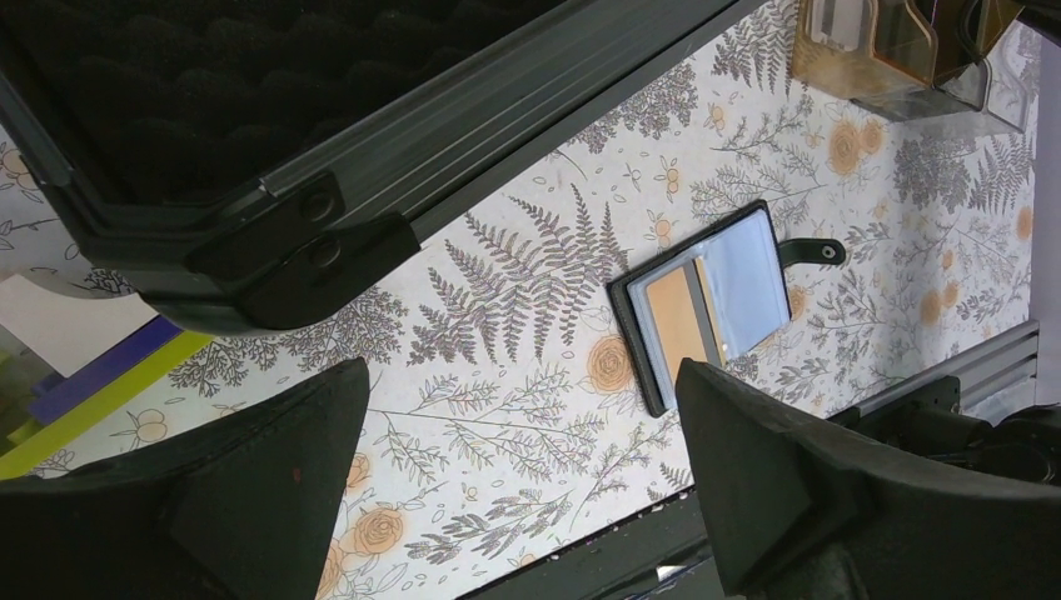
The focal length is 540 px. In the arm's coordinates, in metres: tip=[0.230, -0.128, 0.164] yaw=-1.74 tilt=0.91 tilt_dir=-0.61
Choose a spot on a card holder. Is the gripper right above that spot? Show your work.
Card holder: pixel (701, 300)
Spot straight below the gripper: (388, 320)
Gap right in the image: about 0.215 m
Gap up in the image: about 0.005 m
Image right, in the arm's axes = (cos(yaw), sin(yaw)) = (cos(-1.74), sin(-1.74)) = (-0.168, -0.986)
Image up, in the arm's axes = (-sin(yaw), cos(yaw)) = (0.986, -0.168)
Move = gap right * image right + gap up * image up = 0.215 * (-0.168, -0.986) + 0.005 * (0.986, -0.168) = (-0.031, -0.213) m
Goal = tip + move = (0.230, -0.128) + (-0.031, -0.213) = (0.199, -0.341) m
Distance to move = sqrt((-0.031)^2 + (-0.213)^2) = 0.215 m
Lined up (within 0.02 m)? 0.215 >= 0.02, so no
